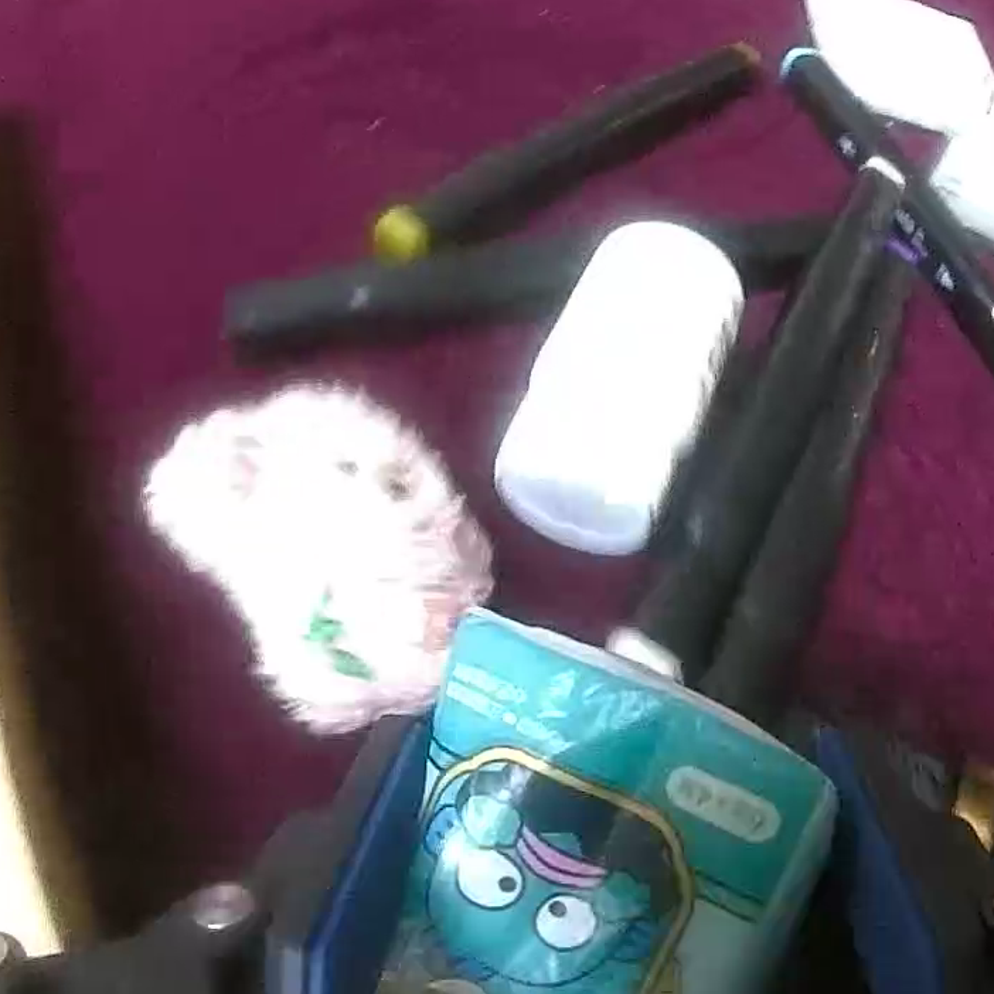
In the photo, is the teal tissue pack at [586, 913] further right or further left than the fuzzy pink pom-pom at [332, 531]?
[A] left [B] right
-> B
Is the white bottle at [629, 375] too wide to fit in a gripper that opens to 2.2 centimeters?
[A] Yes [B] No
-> A
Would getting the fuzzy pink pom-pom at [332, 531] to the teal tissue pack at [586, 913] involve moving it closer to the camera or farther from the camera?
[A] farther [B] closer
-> B
